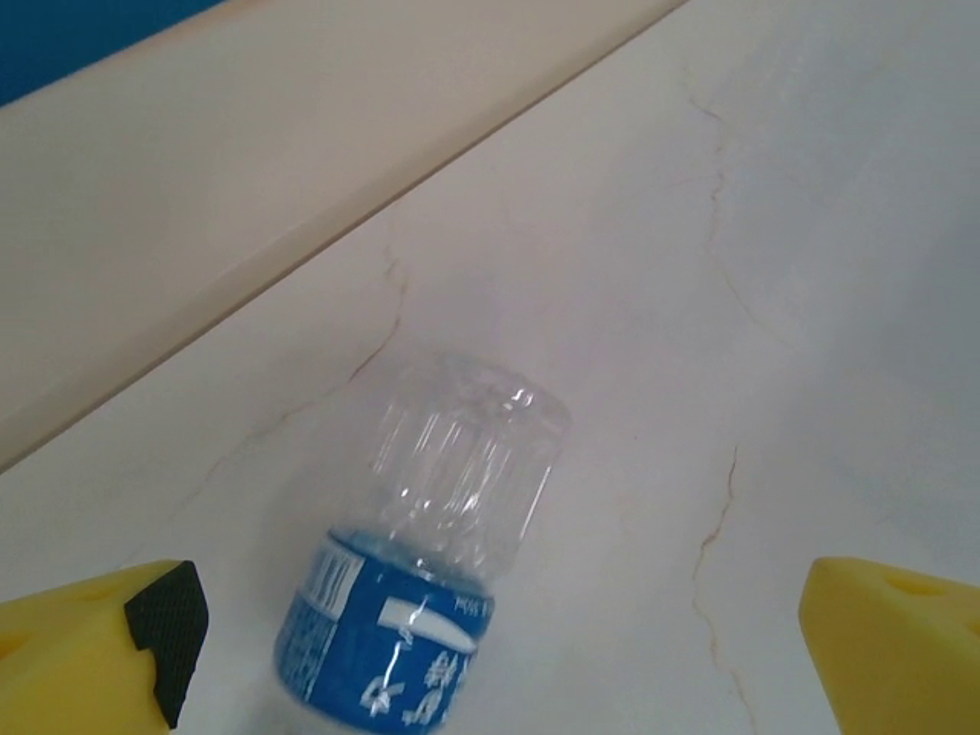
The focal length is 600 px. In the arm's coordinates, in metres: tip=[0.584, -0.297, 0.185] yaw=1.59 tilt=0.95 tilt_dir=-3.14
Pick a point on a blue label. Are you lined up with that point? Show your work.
Blue label: at (437, 574)
Spot straight below the gripper: (492, 653)
Gap right in the picture ≈ -0.018 m
Gap up in the picture ≈ 0.019 m
Picture right, in the arm's axes = (cos(yaw), sin(yaw)) = (cos(1.59), sin(1.59)) = (-0.019, 1.000)
Picture up, in the arm's axes = (-sin(yaw), cos(yaw)) = (-1.000, -0.019)
Move = gap right × picture right + gap up × picture up = -0.018 × (-0.019, 1.000) + 0.019 × (-1.000, -0.019) = (-0.019, -0.018) m
Target = tip + move = (0.584, -0.297) + (-0.019, -0.018) = (0.565, -0.315) m
Length of the move = √((-0.019)² + (-0.018)²) = 0.026 m
Lined up (within 0.02 m)? 0.026 ≥ 0.02, so no
